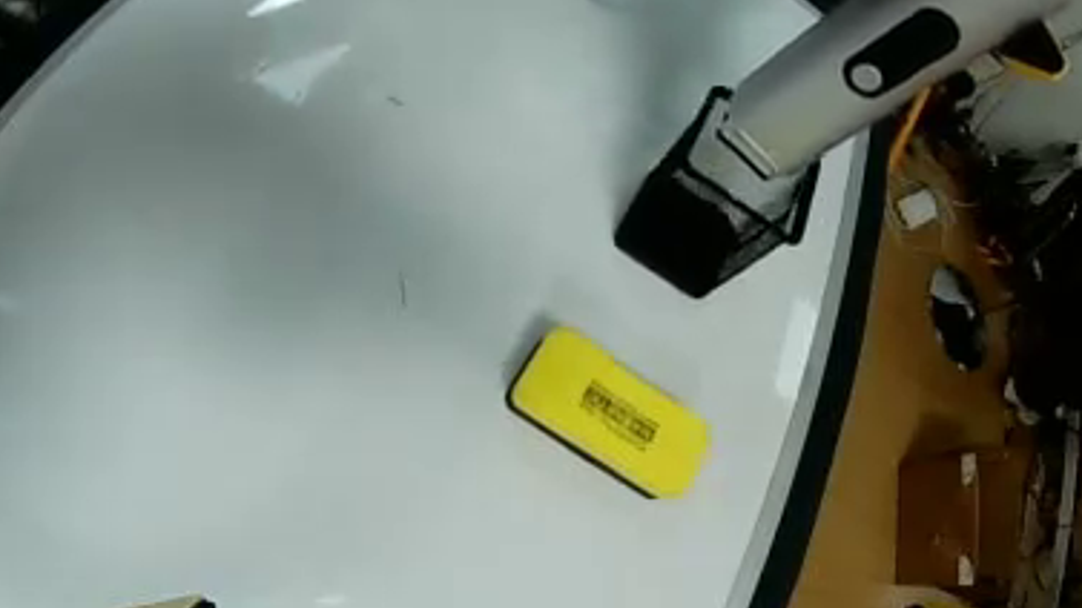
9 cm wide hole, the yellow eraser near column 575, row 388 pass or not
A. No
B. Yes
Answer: B. Yes
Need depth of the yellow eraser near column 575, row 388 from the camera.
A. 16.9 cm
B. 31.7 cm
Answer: B. 31.7 cm
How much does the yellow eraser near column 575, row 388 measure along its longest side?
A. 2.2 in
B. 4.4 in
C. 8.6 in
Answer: B. 4.4 in
